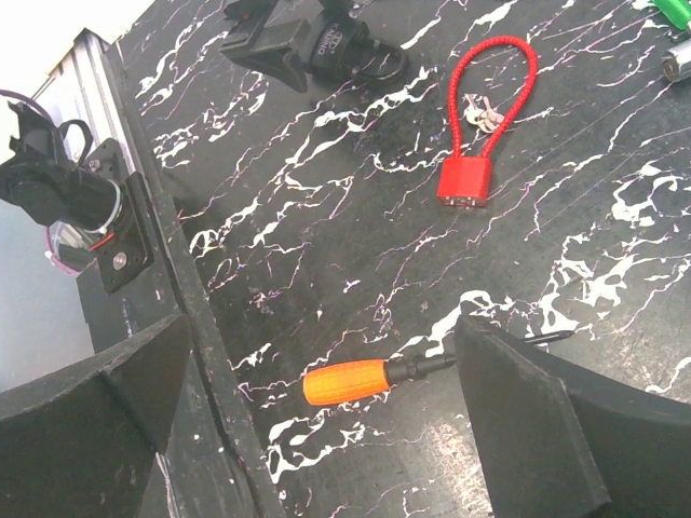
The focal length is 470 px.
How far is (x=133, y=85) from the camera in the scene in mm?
585

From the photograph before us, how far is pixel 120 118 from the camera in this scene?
580 mm

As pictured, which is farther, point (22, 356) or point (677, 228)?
point (22, 356)

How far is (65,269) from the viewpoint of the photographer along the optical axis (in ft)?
1.801

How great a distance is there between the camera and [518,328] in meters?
0.311

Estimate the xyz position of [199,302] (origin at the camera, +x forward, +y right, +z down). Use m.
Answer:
(0.443, -0.141, 0.042)

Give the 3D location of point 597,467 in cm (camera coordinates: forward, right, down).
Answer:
(7.3, 3.9, 3.2)

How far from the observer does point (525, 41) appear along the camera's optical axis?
36.0 centimetres

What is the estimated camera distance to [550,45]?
35.1 centimetres

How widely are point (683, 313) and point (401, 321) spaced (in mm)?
171

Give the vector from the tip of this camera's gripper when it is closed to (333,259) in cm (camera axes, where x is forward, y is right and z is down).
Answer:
(23.8, -0.3, -2.0)

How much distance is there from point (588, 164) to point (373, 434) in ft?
0.779

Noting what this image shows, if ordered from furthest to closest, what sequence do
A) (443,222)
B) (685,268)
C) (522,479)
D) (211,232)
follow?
1. (211,232)
2. (443,222)
3. (685,268)
4. (522,479)

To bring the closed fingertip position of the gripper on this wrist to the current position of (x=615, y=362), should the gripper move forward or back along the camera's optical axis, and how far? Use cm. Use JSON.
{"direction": "forward", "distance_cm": 13.4}

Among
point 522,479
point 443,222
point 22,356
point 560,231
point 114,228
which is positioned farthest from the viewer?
point 22,356

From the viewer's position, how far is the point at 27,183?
412 mm

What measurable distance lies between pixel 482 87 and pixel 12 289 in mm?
612

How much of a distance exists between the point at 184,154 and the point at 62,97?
31.1 centimetres

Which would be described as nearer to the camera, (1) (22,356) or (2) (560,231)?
(2) (560,231)

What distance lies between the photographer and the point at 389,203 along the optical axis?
377 millimetres

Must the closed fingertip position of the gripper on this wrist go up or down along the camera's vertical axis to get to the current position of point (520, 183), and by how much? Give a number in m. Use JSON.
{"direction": "up", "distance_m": 0.073}

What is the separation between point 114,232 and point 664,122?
50.8 centimetres

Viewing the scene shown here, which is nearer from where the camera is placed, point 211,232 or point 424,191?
point 424,191

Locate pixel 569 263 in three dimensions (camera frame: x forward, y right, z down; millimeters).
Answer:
(307, 144, 3)

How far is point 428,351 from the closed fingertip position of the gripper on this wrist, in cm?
20.1

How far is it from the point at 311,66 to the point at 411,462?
344mm

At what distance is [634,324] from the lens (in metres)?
0.283
